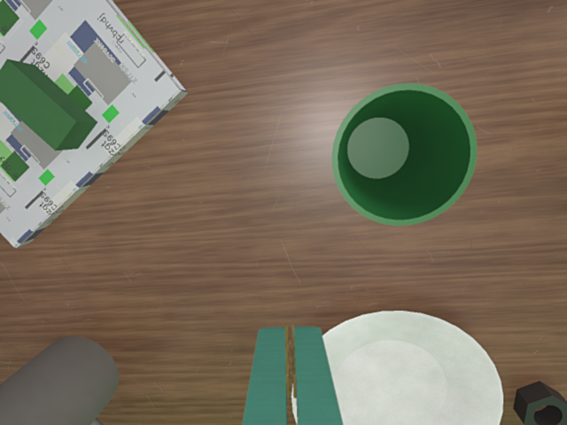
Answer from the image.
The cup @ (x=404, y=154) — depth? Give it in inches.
10.2 inches.

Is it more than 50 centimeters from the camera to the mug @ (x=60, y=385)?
no

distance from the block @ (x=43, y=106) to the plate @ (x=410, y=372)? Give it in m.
Close to 0.335 meters.

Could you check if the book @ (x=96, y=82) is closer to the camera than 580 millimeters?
yes

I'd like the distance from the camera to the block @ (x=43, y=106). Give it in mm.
Around 241 millimeters.

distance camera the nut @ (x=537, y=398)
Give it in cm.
I'd estimate 27.8 centimeters.

